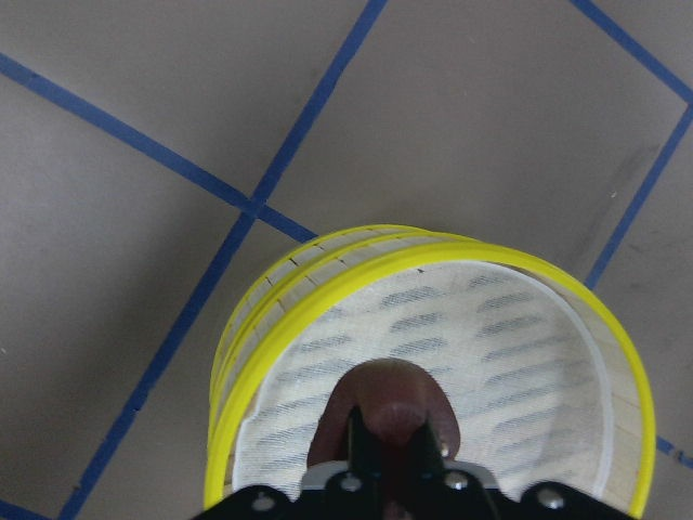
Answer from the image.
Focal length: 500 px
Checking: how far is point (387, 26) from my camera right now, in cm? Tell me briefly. The distance between the lens and point (387, 26) is 32.2 centimetres.
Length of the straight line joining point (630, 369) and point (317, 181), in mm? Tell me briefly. The distance from point (630, 369) to point (317, 181) is 208 millimetres.
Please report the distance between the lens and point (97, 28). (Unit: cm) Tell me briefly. The camera sees point (97, 28) at a depth of 28.6 centimetres.
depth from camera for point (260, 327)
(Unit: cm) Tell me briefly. Point (260, 327) appears at a camera distance of 23.5 centimetres.
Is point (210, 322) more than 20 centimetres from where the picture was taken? yep
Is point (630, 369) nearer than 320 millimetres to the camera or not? yep
